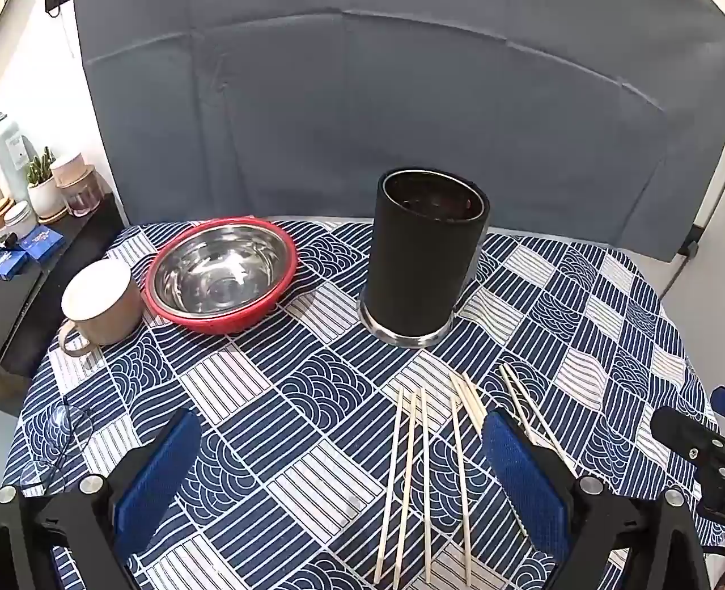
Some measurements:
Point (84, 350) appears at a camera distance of 12.3 in.
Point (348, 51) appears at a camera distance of 14.0 in.
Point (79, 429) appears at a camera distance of 10.3 in.
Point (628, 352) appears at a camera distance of 16.1 in.
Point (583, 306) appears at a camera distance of 18.1 in.
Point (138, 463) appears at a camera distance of 2.7 in.
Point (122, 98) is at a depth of 14.1 in.
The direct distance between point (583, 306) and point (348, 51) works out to 19.0 in.
